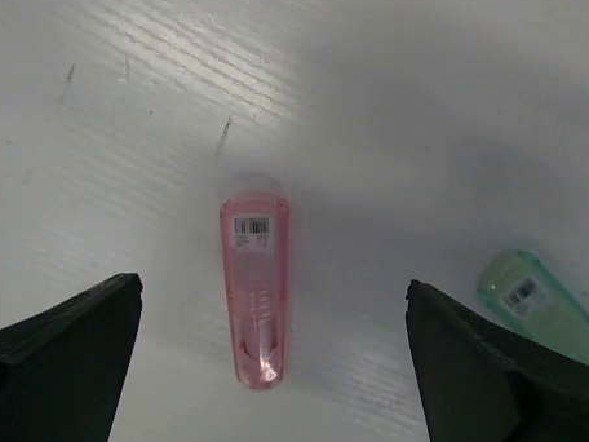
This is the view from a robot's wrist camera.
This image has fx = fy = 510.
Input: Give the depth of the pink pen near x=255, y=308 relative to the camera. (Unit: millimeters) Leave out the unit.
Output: 204
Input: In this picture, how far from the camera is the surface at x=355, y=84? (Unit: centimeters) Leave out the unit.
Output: 19.2
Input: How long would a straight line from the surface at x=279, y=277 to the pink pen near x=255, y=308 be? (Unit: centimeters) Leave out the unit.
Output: 1.7
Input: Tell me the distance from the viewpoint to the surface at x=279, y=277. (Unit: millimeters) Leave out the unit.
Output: 201
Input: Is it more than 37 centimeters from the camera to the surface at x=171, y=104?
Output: no
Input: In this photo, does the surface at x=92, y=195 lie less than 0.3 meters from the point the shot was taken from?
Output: yes
